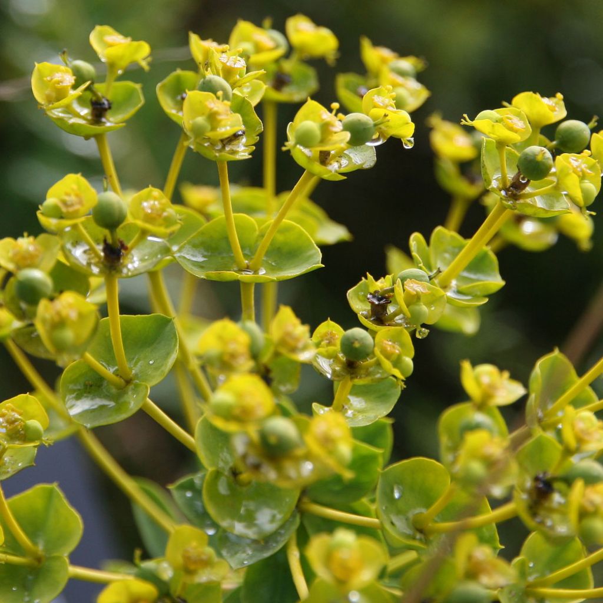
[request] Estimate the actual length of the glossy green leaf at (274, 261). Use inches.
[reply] 0.7 in
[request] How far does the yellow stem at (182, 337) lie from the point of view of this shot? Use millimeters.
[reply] 149 mm
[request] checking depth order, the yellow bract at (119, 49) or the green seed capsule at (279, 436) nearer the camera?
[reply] the green seed capsule
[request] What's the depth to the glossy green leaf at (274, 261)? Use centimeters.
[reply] 14.3 cm
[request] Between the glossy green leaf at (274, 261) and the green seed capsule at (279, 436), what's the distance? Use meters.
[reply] 0.039 m
